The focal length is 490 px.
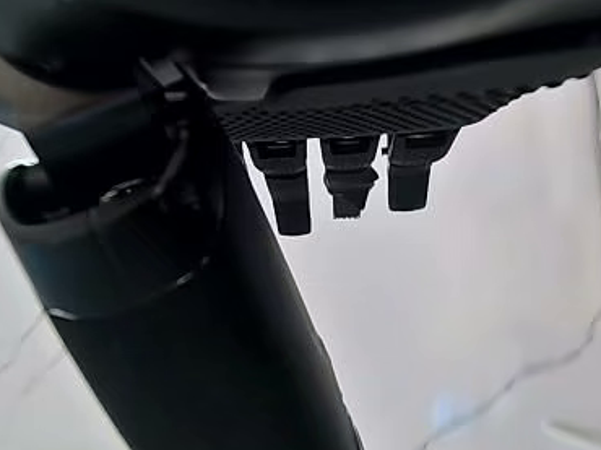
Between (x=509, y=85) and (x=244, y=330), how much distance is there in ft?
0.154

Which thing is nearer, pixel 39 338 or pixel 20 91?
pixel 20 91

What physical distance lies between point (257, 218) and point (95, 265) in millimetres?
24

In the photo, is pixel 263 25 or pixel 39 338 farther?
pixel 39 338

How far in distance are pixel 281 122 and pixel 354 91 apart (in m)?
0.015

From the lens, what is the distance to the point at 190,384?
68mm

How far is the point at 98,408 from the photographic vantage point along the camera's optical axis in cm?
75.2

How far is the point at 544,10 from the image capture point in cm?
5.1

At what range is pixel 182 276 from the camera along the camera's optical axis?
0.064 metres

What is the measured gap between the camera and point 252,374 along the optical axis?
0.070 metres

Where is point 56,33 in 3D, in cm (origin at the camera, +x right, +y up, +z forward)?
(-2.6, 2.0, 5.3)

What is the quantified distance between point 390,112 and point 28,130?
48 millimetres

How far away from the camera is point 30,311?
87.4 cm

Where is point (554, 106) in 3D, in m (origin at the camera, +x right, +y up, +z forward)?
(0.328, 0.152, 0.666)

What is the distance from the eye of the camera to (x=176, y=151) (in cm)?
6.3

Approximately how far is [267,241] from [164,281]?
0.018 m

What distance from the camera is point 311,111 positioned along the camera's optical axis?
0.071 meters

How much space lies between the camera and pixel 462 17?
5.2 centimetres

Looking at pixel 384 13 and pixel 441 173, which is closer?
pixel 384 13

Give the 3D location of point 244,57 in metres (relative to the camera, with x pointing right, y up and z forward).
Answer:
(-0.006, 0.019, 0.056)
